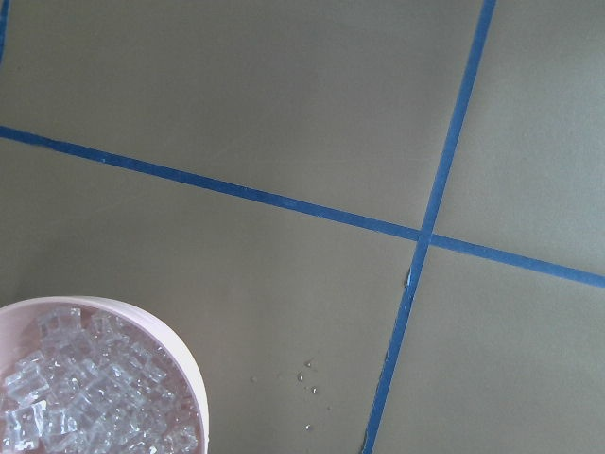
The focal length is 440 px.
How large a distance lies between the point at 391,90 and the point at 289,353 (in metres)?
0.247

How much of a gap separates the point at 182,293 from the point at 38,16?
273 mm

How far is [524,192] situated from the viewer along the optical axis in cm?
37.8

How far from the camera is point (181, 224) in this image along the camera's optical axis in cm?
38.7

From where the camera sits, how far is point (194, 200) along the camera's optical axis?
38.5 cm

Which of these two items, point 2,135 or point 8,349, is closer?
point 8,349

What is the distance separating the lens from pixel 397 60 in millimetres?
373

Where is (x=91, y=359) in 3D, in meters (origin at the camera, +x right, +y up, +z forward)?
(-0.172, -0.109, 0.353)

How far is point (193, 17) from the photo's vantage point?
1.233ft

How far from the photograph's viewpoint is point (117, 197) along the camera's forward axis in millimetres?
387

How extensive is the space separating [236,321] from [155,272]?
0.277 ft

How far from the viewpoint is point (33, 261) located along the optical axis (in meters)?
0.392

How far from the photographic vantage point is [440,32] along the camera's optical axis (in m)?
0.371

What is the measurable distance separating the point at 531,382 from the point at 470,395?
0.056 metres

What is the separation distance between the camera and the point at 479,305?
0.385 m

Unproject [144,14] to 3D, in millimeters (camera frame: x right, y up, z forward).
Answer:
(-138, 182, 377)

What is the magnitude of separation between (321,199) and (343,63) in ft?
0.384

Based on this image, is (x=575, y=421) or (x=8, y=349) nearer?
(x=8, y=349)

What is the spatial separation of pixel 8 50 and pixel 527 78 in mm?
451

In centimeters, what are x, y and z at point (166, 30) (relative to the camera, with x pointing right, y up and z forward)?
(-11.8, 16.8, 37.7)
